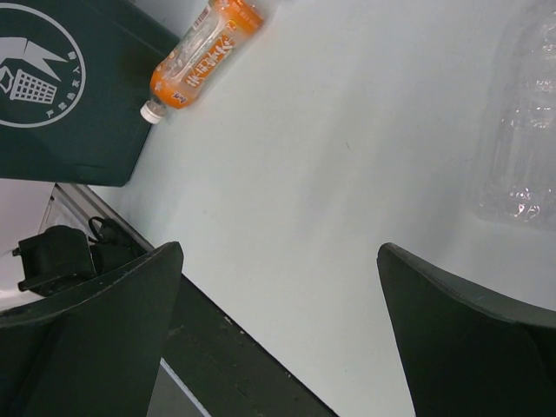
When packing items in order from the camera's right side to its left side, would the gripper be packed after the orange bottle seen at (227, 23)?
No.
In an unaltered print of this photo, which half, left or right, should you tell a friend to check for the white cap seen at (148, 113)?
Left.
